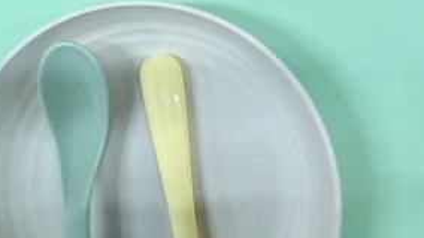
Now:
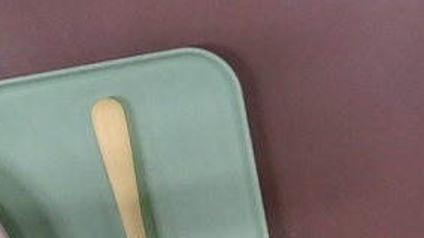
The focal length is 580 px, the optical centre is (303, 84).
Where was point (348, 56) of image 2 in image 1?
out of view
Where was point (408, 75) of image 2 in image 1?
out of view
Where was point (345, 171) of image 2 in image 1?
out of view
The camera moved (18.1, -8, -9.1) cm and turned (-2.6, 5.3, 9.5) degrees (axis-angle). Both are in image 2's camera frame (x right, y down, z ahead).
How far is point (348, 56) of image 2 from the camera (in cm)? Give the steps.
In image 1: out of view, so can't triangulate
Depth by eye ≈ 37.9 cm
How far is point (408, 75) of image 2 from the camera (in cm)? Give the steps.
In image 1: out of view, so can't triangulate
Depth by eye ≈ 38.0 cm
